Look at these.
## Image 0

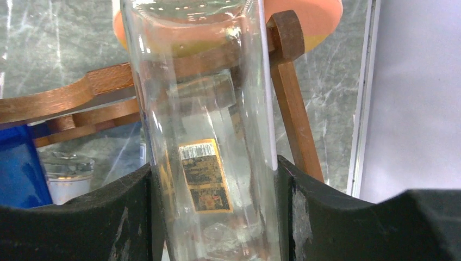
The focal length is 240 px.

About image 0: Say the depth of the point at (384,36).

46 cm

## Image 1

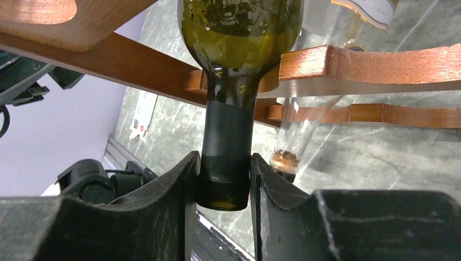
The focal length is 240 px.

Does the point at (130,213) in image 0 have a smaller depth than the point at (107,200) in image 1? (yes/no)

Yes

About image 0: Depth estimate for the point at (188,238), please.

11 cm

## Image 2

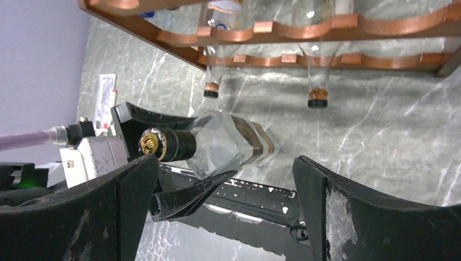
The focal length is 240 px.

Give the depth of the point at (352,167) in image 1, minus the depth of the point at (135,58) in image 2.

-43 cm

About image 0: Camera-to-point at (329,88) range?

43 cm

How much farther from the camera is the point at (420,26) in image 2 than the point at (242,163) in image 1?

9 cm

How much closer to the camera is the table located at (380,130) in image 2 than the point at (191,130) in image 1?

8 cm

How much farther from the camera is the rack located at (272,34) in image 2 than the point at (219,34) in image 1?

18 cm

